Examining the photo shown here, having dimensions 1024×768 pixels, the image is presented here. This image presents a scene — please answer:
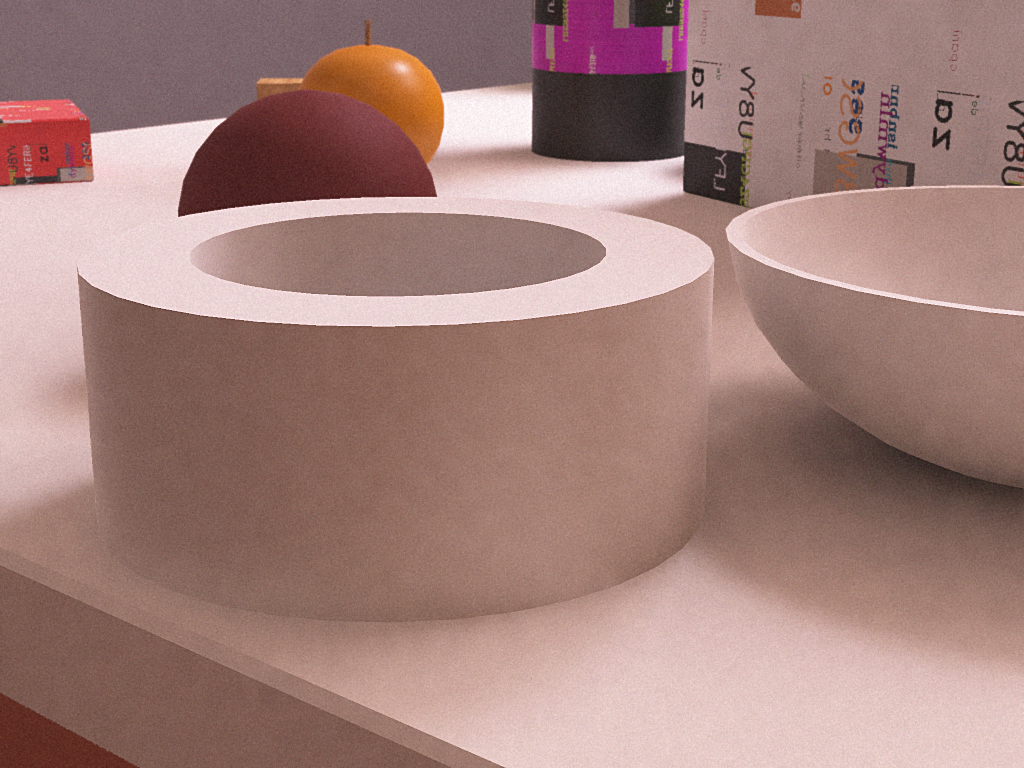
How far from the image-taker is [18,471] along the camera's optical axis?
12.37 inches

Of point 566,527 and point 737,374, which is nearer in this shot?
point 566,527

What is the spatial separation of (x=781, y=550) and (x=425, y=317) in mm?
81

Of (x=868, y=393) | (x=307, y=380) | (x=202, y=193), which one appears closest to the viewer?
(x=307, y=380)

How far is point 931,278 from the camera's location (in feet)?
1.247

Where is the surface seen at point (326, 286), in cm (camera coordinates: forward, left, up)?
(32.4, 3.8, 2.0)

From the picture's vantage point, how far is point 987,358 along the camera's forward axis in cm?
26.5

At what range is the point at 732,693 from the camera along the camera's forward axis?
22.4 cm

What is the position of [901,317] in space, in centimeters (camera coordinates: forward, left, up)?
(27.1, -6.7, 1.2)

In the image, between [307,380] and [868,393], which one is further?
[868,393]

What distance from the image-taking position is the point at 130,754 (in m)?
0.259

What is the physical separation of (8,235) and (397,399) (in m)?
0.356

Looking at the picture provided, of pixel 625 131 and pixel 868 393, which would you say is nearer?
pixel 868 393

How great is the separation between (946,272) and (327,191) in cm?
15.1

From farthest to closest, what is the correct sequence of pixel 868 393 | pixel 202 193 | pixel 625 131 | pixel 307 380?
pixel 625 131 > pixel 202 193 > pixel 868 393 > pixel 307 380

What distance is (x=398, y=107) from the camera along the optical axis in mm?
621

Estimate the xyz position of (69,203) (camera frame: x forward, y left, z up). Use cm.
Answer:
(61.3, 17.3, 7.1)

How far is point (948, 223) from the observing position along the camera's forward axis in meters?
0.384

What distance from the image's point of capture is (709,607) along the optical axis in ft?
0.828

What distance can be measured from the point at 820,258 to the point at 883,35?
7.51 inches

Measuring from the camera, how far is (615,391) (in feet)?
0.821

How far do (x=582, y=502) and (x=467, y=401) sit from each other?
2.8cm

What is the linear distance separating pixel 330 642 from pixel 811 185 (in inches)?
14.79
